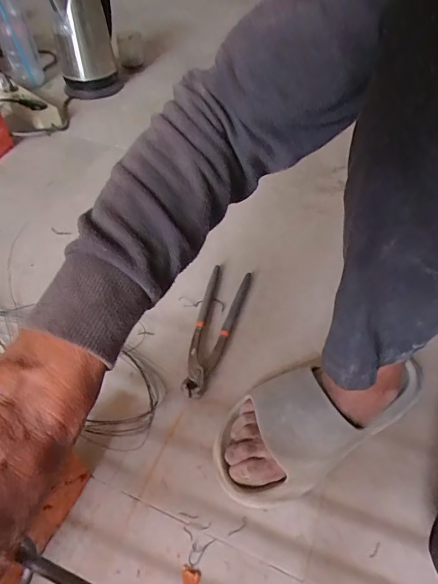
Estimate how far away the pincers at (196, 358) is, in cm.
55.4
